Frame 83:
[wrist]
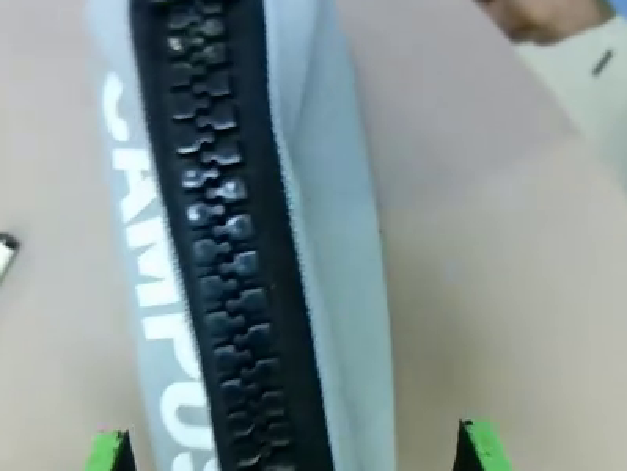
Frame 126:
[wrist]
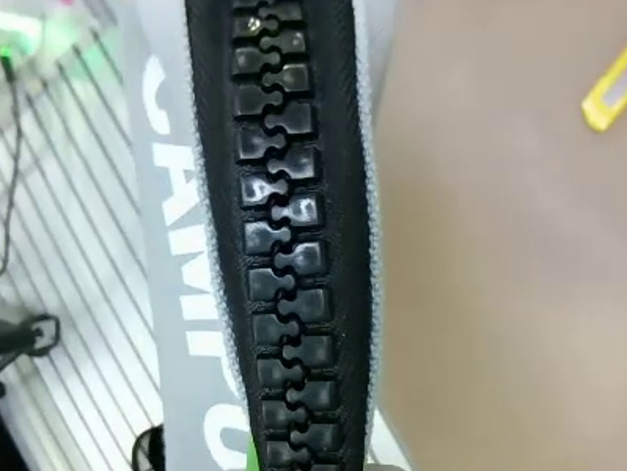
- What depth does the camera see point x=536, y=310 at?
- The depth is 35.4 centimeters.
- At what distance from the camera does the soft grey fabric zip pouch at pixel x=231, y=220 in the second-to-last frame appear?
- Around 11.9 centimeters.
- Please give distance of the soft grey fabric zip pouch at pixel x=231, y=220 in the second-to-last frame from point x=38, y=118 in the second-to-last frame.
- Somewhere around 13.2 centimeters.
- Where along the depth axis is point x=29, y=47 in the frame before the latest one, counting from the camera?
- 20.5 centimeters.
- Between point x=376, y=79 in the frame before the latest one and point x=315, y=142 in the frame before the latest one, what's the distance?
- About 8.8 centimeters.
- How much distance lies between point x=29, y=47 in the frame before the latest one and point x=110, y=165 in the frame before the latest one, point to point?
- roughly 6.4 centimeters
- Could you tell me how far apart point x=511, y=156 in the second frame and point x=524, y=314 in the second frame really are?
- About 10.2 centimeters.
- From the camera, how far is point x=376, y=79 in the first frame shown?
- I'd say 21.7 centimeters.
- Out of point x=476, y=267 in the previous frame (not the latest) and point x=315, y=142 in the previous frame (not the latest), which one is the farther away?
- It would be point x=476, y=267 in the previous frame (not the latest).
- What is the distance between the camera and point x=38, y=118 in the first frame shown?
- Close to 20.5 centimeters.
